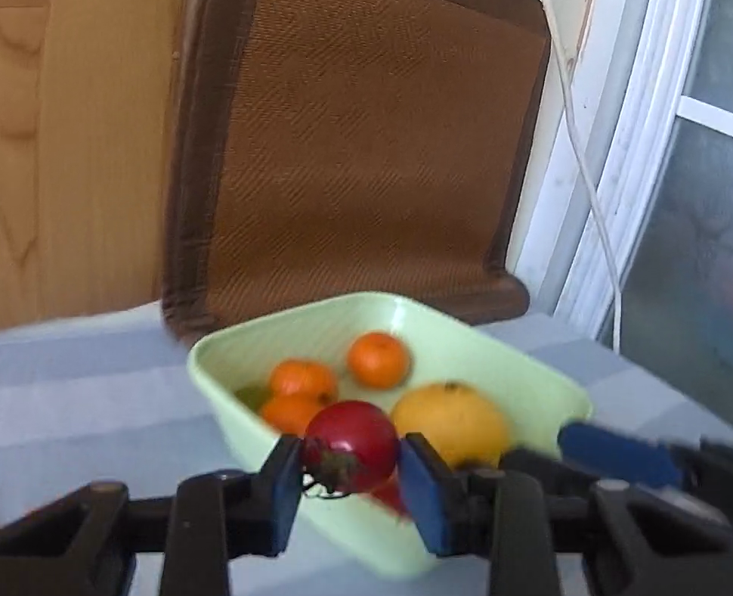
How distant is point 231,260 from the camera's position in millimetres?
423

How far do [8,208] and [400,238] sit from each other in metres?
0.334

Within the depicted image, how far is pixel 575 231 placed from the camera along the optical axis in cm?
62.8

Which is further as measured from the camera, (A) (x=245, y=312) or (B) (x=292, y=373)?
(A) (x=245, y=312)

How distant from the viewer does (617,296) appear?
1.615 ft

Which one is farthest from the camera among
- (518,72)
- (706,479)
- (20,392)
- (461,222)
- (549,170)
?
(549,170)

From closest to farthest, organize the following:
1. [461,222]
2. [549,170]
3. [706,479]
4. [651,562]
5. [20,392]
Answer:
[651,562] < [706,479] < [20,392] < [461,222] < [549,170]

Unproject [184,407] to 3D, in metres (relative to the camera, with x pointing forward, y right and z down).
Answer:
(0.313, -0.107, 0.063)

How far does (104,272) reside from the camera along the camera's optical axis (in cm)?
37.9

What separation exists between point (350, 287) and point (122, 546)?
42.3 cm

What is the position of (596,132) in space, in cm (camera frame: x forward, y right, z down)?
(58.1, 26.0, -18.8)

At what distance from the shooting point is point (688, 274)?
53.3 centimetres

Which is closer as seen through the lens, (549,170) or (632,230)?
(632,230)

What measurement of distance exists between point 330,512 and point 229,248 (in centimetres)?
24.5

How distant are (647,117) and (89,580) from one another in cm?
62.0

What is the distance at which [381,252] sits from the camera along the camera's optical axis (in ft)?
1.666

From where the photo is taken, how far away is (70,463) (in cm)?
25.0

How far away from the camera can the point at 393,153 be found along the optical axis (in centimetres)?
46.6

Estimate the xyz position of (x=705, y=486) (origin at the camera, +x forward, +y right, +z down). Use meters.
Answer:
(0.186, 0.135, 0.074)

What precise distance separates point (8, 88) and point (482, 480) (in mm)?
342

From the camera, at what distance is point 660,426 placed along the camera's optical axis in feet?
1.271

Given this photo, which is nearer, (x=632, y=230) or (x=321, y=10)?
(x=321, y=10)
